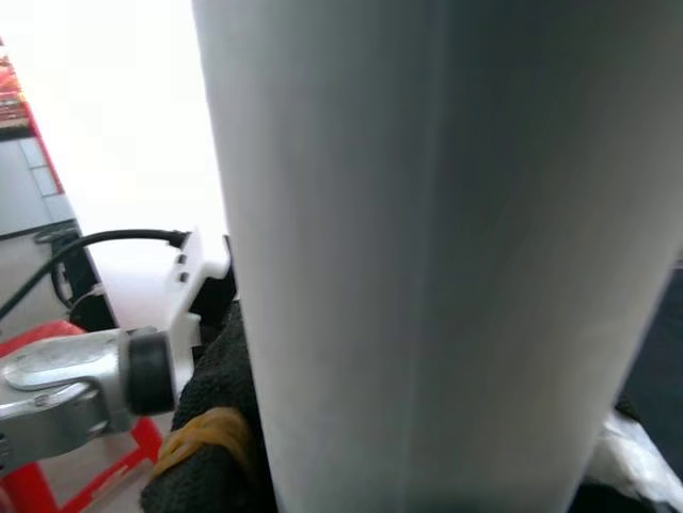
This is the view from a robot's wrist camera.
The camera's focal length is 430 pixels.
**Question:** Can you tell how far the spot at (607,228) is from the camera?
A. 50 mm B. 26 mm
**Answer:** A. 50 mm

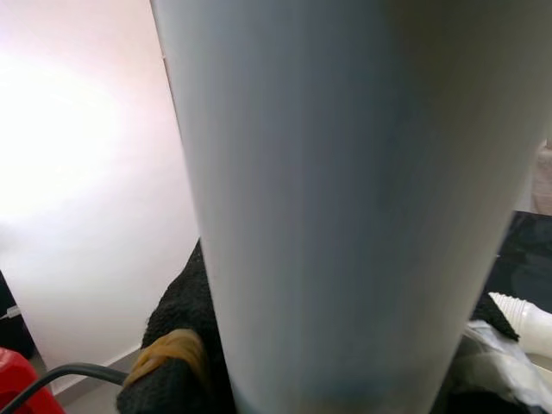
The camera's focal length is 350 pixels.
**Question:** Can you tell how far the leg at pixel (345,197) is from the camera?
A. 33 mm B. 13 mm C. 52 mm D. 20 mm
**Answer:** C. 52 mm

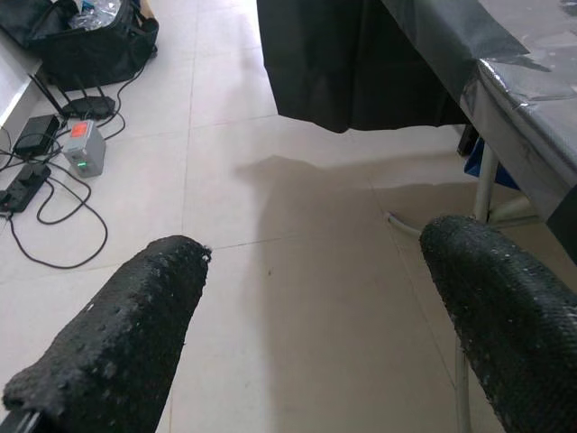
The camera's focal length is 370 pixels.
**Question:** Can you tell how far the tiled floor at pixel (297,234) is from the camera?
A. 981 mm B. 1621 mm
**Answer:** A. 981 mm

